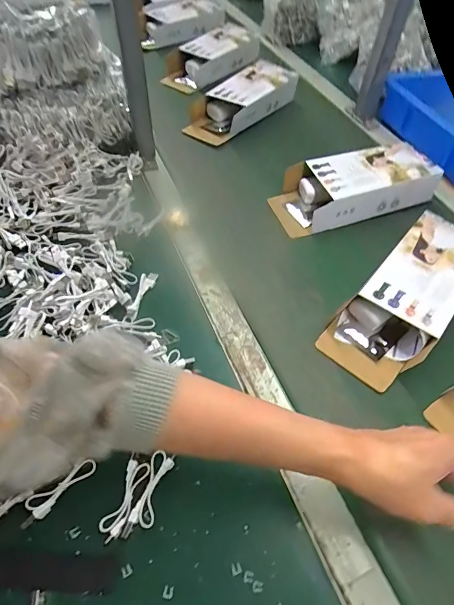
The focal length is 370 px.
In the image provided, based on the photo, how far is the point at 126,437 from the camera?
0.871ft

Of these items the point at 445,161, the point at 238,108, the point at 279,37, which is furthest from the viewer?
the point at 279,37

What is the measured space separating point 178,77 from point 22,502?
2.759 feet

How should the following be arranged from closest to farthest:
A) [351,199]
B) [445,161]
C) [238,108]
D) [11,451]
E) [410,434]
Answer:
[11,451], [410,434], [351,199], [238,108], [445,161]

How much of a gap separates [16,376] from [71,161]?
1.456ft

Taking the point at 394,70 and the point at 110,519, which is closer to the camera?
the point at 110,519

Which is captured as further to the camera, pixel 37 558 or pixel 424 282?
pixel 424 282

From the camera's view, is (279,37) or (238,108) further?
(279,37)

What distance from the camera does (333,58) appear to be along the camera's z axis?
34.81 inches

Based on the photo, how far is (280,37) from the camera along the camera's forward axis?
0.911 m

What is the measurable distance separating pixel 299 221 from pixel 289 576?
1.457 ft

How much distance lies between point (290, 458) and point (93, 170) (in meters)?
0.515

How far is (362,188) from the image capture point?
53.8cm

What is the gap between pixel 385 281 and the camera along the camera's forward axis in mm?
441

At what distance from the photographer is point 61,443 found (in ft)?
0.791

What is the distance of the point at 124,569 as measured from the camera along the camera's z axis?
0.308m

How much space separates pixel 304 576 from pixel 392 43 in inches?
30.55

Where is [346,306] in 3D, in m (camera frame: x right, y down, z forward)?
(0.150, 0.004, 0.460)

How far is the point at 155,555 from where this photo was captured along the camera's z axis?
1.031 feet

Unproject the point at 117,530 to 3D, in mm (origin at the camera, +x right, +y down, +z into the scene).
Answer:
(-96, 198, 318)

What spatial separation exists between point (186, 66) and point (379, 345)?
28.69 inches

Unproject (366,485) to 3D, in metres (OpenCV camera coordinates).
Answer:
(0.098, 0.128, 0.256)

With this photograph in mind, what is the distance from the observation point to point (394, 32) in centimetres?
61.2
